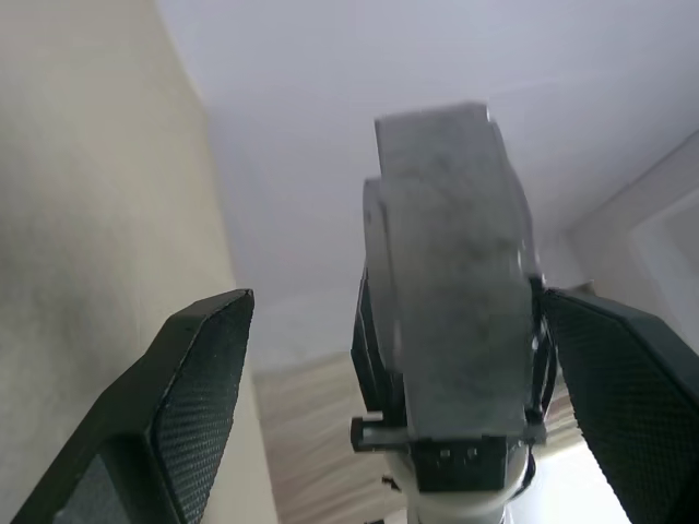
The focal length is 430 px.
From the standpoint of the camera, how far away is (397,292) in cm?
10.4

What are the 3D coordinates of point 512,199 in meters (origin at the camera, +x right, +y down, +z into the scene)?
(0.040, -0.016, 0.105)

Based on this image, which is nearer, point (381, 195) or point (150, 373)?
point (150, 373)

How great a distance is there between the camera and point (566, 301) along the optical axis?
92mm

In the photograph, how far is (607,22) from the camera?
83.3cm

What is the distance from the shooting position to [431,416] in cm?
10.5

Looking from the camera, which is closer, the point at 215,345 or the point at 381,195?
the point at 215,345

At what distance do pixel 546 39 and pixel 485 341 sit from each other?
928 mm

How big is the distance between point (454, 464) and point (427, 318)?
0.275 ft

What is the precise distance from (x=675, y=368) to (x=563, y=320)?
3.0 cm

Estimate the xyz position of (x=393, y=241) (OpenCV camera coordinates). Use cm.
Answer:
(1.1, -0.5, 10.5)

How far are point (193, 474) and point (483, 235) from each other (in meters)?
0.078

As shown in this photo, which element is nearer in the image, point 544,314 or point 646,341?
point 646,341

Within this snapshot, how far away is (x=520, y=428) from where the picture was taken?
0.108 metres

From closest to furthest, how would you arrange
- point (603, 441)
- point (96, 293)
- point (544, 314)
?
point (603, 441)
point (544, 314)
point (96, 293)

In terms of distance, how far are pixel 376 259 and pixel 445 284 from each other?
0.019 meters

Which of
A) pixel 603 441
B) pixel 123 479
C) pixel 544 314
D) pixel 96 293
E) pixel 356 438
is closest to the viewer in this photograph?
pixel 123 479

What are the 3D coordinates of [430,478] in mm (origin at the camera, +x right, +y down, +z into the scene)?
(31, 81, 160)

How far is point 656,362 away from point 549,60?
3.207 ft

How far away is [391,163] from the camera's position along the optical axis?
0.114 meters

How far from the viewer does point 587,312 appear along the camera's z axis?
85 mm

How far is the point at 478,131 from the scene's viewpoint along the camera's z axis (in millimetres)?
115

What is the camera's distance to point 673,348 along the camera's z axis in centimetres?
6.7
